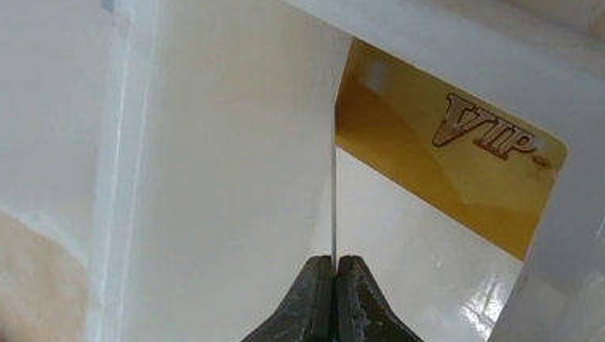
The estimated depth of the gold card @ [461, 162] from the camera is 0.18 m.
The estimated depth of the point at [476, 83] from the camera is 0.11 m.
The estimated depth of the point at [391, 296] from the camera is 0.23 m.
The estimated depth of the point at [586, 179] from the camera is 0.10 m.
The estimated depth of the point at [100, 258] from the camera is 0.21 m.
The estimated depth of the point at [458, 117] from the camera is 0.18 m.
